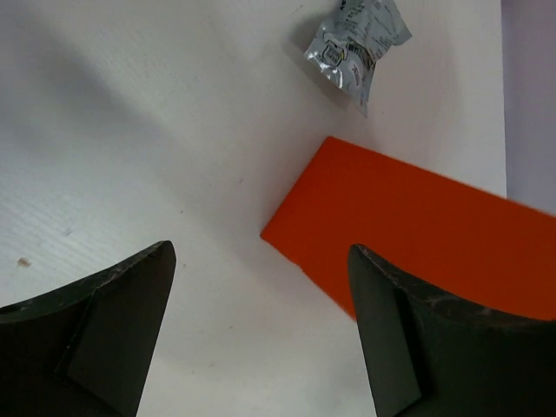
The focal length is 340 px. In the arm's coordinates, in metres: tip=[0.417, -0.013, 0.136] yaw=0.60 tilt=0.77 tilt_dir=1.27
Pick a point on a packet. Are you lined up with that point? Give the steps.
Packet: at (354, 38)
Where the gripper would land if lowered straight down: (160, 178)
Error right in the picture: about 0.143 m
Error up in the picture: about 0.087 m
Picture right, in the arm's axes = (cos(yaw), sin(yaw)) = (cos(0.60), sin(0.60)) = (0.825, 0.565)
Picture up, in the arm's axes = (-sin(yaw), cos(yaw)) = (-0.565, 0.825)
Move = error right * picture right + error up * picture up = 0.143 * (0.825, 0.565) + 0.087 * (-0.565, 0.825) = (0.069, 0.153) m
Goal = tip + move = (0.417, -0.013) + (0.069, 0.153) = (0.486, 0.140) m
Distance to move = sqrt(0.069^2 + 0.153^2) = 0.168 m
Lined up (within 0.02 m)? 0.168 >= 0.02, so no
